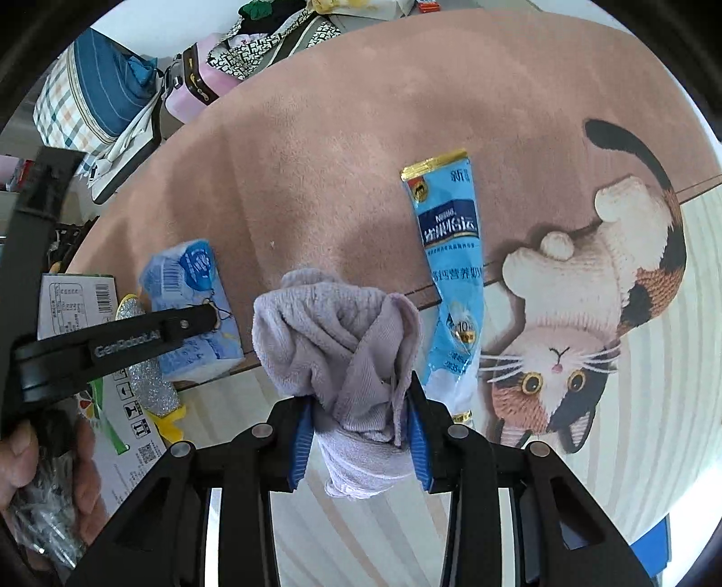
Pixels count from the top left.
Quick one: depth of the long blue milk-powder sachet?
Roughly 177 millimetres.

Give a pixel on a bunched lilac cloth, and its distance along the optical axis in millimetres.
x=343, y=343, 100 millimetres

